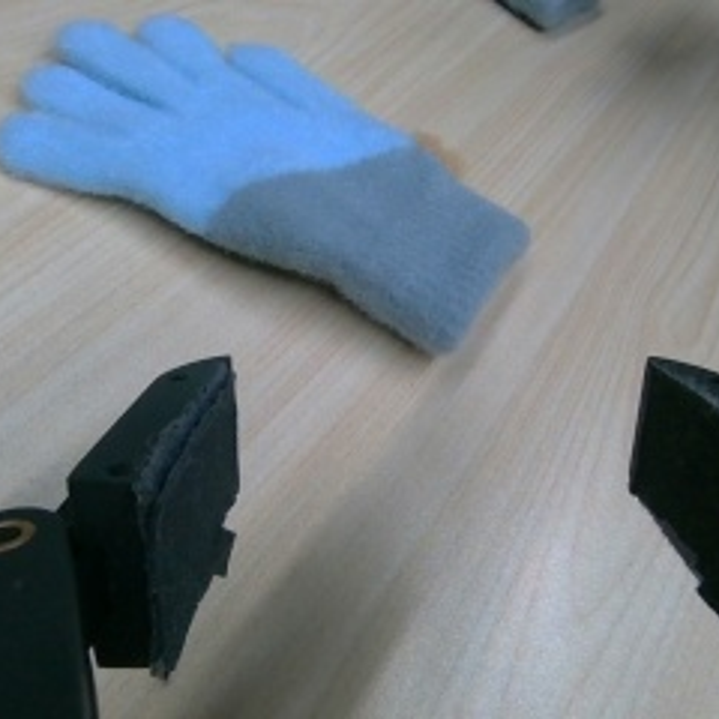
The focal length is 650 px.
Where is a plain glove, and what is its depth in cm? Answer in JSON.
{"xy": [247, 151], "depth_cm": 16.7}
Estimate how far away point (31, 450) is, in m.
0.125
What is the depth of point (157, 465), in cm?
6.9
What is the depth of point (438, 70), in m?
0.232
